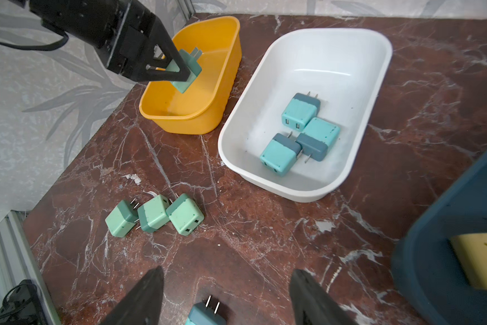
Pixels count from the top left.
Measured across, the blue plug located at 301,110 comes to 1.6 inches.
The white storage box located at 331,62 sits 12.2 inches from the camera.
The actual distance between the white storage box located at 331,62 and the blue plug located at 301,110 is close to 4.1 inches.
